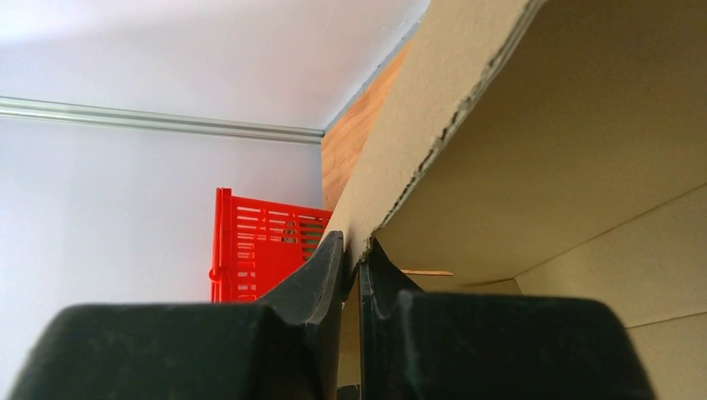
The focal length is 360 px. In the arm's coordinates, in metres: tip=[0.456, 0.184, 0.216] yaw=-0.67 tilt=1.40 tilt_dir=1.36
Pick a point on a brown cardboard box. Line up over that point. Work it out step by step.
Brown cardboard box: pixel (528, 181)
Going straight down, the gripper lands at: (648, 249)
Gap right in the image ~ 0.012 m (measured in the arm's xy plane; from this camera angle, the point appears left of the landing spot)
Gap up in the image ~ 0.031 m
Image right, in the arm's axes = (cos(yaw), sin(yaw)) = (cos(-0.67), sin(-0.67)) = (0.784, -0.621)
Image up, in the arm's axes = (-sin(yaw), cos(yaw)) = (0.621, 0.784)
Move = gap right * image right + gap up * image up = 0.012 * (0.784, -0.621) + 0.031 * (0.621, 0.784) = (0.029, 0.017) m
Target = tip + move = (0.456, 0.184) + (0.029, 0.017) = (0.485, 0.201) m
Length of the move = sqrt(0.029**2 + 0.017**2) = 0.034 m
Lined up to begin with (within 0.02 m)? 0.034 >= 0.02, so no
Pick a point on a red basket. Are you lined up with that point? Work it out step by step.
Red basket: pixel (268, 232)
Going straight down, the gripper lands at: (648, 249)
Gap right in the image ~ -0.427 m
Gap up in the image ~ 0.051 m
Image right, in the arm's axes = (cos(yaw), sin(yaw)) = (cos(-0.67), sin(-0.67)) = (0.784, -0.621)
Image up, in the arm's axes = (-sin(yaw), cos(yaw)) = (0.621, 0.784)
Move = gap right * image right + gap up * image up = -0.427 * (0.784, -0.621) + 0.051 * (0.621, 0.784) = (-0.303, 0.305) m
Target = tip + move = (0.456, 0.184) + (-0.303, 0.305) = (0.153, 0.489) m
Length of the move = sqrt((-0.303)**2 + 0.305**2) = 0.430 m
Lined up (within 0.02 m)? 0.430 >= 0.02, so no
